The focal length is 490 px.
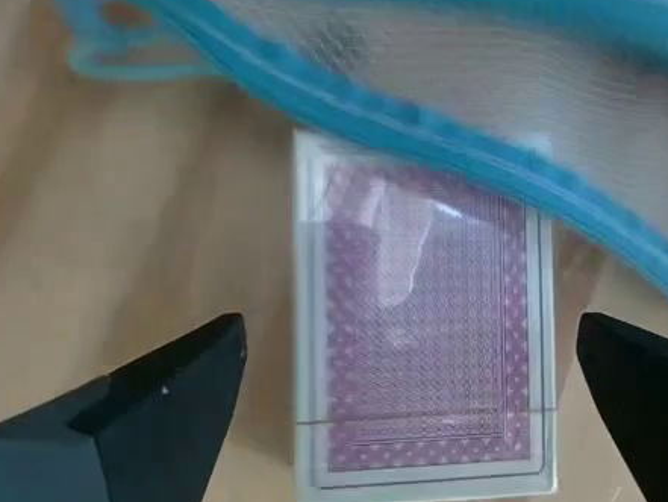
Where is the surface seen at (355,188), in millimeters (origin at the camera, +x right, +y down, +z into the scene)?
(5, -14, 113)

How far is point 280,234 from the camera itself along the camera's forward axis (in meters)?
0.14

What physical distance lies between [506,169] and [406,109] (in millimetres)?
28

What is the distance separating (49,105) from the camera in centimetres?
13.3

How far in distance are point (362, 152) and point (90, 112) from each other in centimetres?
7.5

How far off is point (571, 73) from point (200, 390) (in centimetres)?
13.2

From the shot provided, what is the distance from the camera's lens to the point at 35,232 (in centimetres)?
13.1

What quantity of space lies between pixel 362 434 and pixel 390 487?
0.045 ft

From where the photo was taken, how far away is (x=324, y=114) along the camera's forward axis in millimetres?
113

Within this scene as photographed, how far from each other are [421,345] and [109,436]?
0.07m

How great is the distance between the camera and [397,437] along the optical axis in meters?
0.11

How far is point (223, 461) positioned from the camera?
0.430ft

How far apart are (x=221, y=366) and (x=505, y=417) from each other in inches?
2.57

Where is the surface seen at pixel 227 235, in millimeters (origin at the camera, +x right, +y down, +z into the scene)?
(-28, -4, 134)

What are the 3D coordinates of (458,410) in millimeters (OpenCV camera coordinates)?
(29, 36, 110)

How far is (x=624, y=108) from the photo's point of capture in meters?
0.14

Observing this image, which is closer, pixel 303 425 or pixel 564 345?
pixel 303 425

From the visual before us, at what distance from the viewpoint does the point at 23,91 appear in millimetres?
133

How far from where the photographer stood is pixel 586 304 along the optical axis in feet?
0.45
